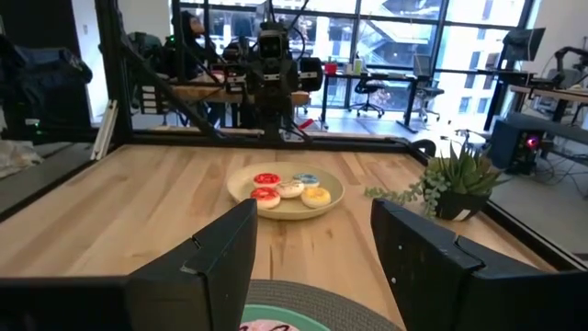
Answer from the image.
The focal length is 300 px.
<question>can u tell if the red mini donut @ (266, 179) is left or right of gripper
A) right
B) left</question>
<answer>B</answer>
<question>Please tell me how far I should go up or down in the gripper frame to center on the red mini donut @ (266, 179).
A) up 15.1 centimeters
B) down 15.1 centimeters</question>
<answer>B</answer>
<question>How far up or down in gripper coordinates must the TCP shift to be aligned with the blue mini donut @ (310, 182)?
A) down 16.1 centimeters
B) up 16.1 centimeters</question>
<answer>A</answer>
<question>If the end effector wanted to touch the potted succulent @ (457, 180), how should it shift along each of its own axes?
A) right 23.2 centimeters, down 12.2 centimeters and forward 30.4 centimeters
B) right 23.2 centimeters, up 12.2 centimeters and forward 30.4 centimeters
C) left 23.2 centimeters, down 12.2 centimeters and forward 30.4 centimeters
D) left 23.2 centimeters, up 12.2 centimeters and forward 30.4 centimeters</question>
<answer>A</answer>
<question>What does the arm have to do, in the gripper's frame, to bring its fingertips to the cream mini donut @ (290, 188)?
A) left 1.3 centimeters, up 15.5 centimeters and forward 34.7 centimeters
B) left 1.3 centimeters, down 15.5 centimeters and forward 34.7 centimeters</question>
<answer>B</answer>
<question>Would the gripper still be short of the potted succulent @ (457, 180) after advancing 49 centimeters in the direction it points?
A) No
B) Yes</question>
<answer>A</answer>
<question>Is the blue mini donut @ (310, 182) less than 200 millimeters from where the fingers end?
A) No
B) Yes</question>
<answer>A</answer>
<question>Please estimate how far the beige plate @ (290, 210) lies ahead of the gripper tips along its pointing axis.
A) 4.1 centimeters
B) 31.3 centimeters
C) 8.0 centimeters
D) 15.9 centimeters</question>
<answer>B</answer>
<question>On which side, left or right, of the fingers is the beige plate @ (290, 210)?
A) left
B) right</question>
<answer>A</answer>
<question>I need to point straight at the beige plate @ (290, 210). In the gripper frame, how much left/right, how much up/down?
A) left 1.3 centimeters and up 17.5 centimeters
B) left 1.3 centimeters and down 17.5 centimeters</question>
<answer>B</answer>
